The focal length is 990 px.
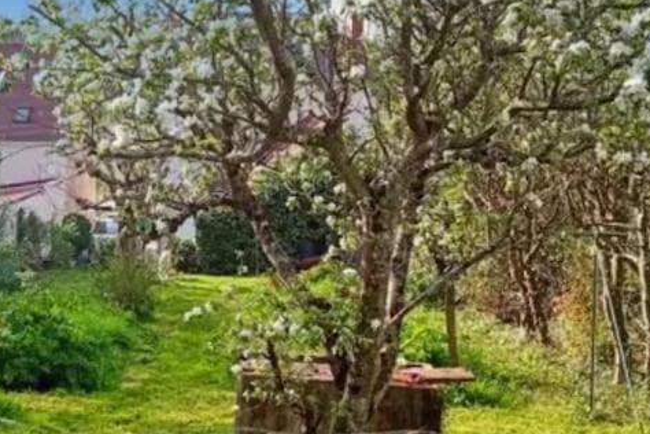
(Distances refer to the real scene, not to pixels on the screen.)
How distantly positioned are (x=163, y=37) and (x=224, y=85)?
0.28 m

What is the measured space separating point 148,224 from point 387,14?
116 centimetres

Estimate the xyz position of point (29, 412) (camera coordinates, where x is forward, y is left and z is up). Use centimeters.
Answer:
(590, 180, -120)

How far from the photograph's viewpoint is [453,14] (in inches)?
134

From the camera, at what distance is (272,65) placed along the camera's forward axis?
12.0ft

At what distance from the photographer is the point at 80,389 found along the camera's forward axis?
668 centimetres

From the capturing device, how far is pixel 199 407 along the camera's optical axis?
640 centimetres

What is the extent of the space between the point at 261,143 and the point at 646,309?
419 cm

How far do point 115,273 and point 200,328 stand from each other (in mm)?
1167

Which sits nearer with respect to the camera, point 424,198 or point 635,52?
point 635,52

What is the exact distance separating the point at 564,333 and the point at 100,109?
19.5ft

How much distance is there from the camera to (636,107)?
3.26 metres

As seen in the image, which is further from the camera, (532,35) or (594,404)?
(594,404)

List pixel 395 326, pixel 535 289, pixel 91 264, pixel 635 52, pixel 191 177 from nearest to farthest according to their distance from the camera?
pixel 635 52, pixel 395 326, pixel 191 177, pixel 535 289, pixel 91 264

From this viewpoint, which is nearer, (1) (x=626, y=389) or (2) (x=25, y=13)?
(2) (x=25, y=13)

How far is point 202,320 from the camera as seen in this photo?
9.65 metres

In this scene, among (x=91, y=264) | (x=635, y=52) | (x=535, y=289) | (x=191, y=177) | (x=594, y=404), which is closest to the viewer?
(x=635, y=52)

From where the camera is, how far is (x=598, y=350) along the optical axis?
8084mm

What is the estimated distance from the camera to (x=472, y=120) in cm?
420

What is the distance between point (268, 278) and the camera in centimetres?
428

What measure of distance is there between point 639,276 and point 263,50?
177 inches

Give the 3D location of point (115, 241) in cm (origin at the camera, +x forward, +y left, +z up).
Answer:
(1179, 253, -29)

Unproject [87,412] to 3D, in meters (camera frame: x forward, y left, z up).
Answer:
(6.05, 1.48, -1.22)
